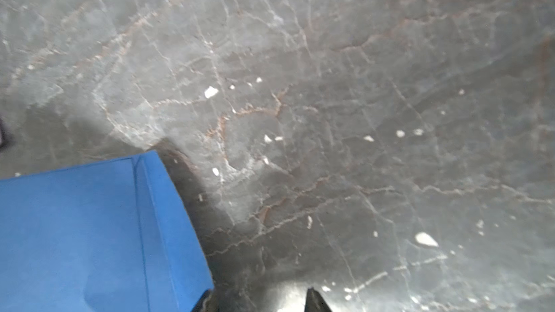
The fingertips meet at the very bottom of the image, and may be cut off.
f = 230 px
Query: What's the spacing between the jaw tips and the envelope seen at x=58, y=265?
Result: 90 mm
